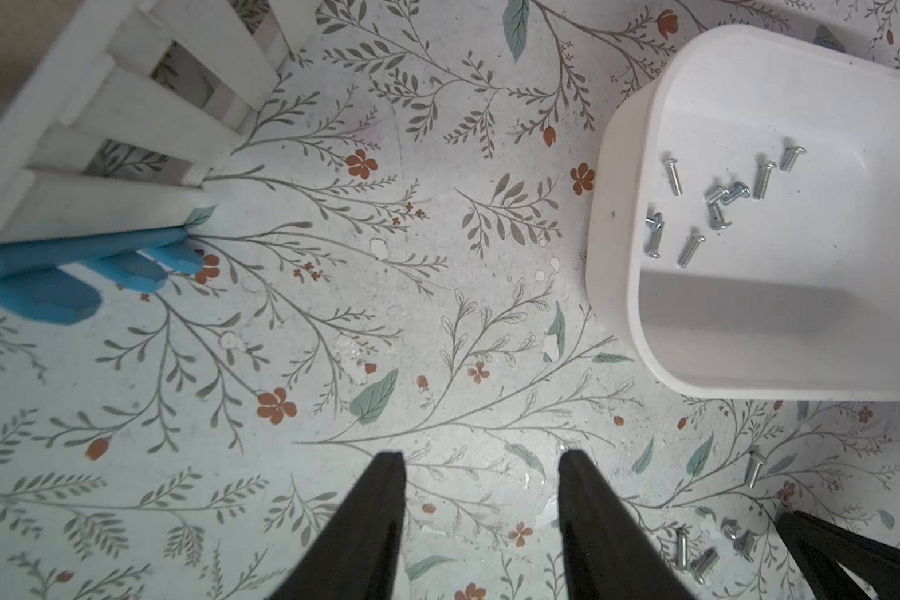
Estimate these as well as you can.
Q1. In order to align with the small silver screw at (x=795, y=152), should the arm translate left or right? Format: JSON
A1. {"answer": "right"}

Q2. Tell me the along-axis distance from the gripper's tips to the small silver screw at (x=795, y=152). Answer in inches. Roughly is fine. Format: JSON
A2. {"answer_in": 8}

